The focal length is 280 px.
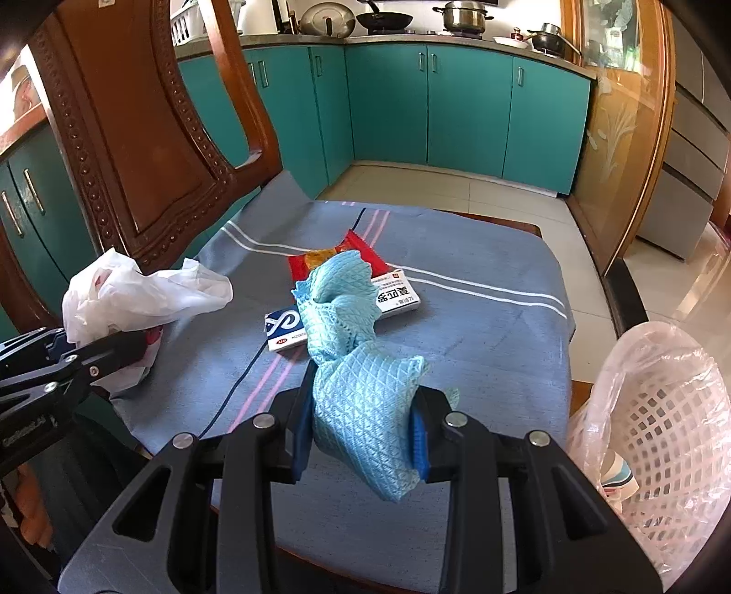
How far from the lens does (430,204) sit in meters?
1.22

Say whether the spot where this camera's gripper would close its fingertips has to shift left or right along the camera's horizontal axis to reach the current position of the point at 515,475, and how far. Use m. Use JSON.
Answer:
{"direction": "right", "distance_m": 0.044}

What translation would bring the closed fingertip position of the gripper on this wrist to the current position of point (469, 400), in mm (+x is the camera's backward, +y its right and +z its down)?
(-59, 79, 41)

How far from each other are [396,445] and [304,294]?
91 millimetres

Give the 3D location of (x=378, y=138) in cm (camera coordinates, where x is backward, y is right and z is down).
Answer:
(-139.2, 9.4, -88.1)

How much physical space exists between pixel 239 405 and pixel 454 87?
4.929 feet

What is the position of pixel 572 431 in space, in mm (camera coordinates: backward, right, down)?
(-161, 171, 110)

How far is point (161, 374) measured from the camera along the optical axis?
224 mm

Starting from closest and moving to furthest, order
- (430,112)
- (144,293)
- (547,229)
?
(144,293)
(547,229)
(430,112)

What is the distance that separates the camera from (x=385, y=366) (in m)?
0.10

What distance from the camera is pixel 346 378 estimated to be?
0.309ft

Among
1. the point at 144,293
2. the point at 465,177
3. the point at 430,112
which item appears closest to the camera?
the point at 144,293

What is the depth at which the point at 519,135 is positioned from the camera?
1097 mm

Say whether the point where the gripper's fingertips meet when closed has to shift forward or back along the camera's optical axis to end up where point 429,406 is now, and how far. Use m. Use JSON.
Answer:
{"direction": "back", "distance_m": 0.044}

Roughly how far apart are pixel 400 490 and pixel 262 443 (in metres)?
0.05

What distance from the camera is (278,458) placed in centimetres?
6.6

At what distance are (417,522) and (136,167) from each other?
1.258 feet

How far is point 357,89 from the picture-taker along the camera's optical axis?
3.919 feet

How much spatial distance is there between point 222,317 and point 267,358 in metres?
0.08

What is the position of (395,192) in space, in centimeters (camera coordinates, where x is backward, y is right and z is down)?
(-131.2, 16.6, -51.4)

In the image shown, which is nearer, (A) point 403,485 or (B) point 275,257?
(A) point 403,485

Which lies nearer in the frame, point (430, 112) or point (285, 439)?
point (285, 439)

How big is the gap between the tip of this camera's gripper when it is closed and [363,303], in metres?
0.04

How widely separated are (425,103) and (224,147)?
1.06 meters

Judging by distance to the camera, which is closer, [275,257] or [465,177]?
[275,257]

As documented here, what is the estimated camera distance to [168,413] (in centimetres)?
19.4

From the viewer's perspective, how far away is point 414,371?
0.09 meters
